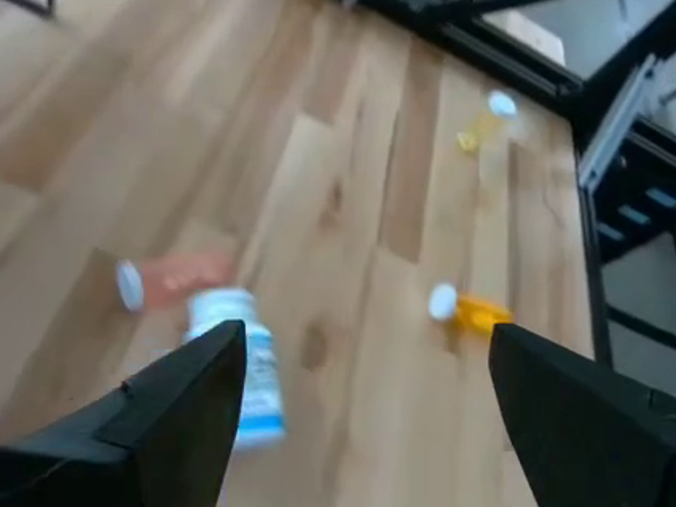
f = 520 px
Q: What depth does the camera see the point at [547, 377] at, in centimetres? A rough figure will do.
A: 8
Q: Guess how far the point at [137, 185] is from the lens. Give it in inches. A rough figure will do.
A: 14
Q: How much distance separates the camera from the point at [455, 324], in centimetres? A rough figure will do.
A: 40
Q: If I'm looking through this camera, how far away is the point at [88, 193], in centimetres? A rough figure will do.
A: 33
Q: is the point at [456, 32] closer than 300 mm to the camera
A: nope
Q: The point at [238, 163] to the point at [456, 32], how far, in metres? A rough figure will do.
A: 0.34
